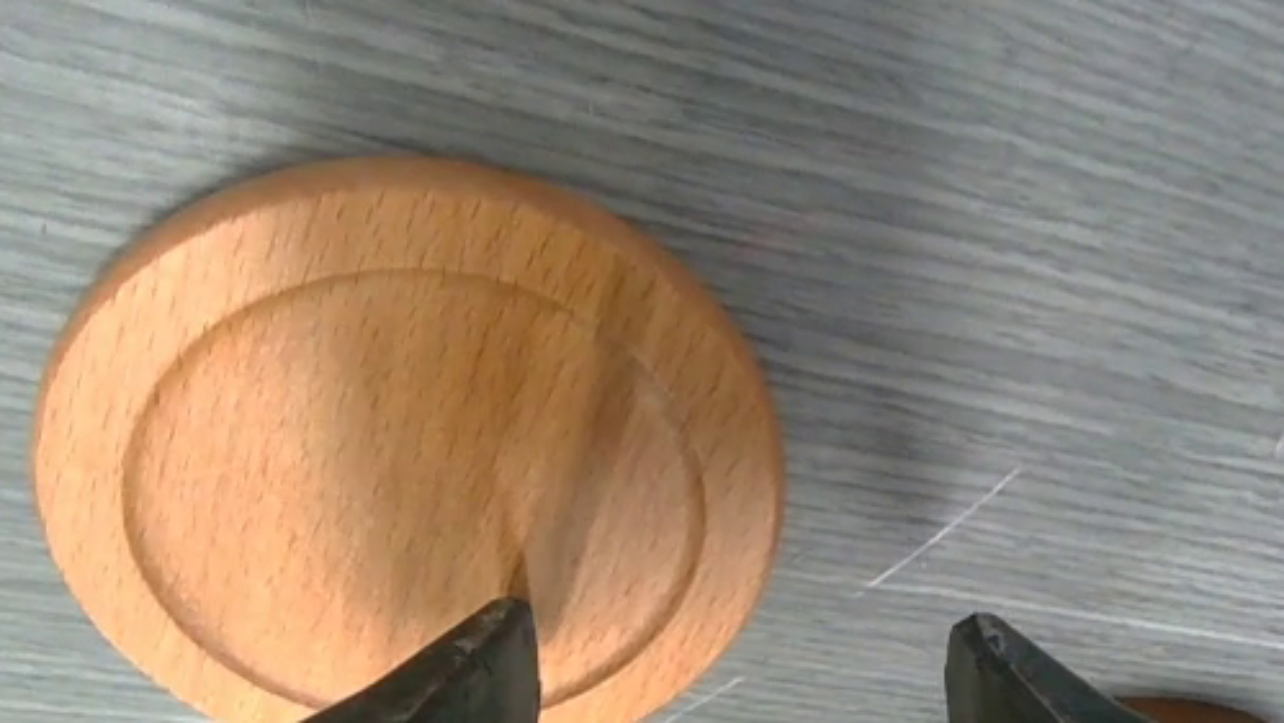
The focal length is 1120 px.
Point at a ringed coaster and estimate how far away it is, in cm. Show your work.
Location: (407, 410)
Edges: (36, 422), (780, 482)
Size in pixels = sqrt((780 - 36)**2 + (482 - 422)**2) = 746 px
True size ~ 8.5 cm
Depth = focal length * true size / size in pixels = 1120 * 8.5 / 746 = 12.8 cm
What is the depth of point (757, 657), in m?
0.170
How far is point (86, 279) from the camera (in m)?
0.121
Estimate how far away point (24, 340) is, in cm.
12.4
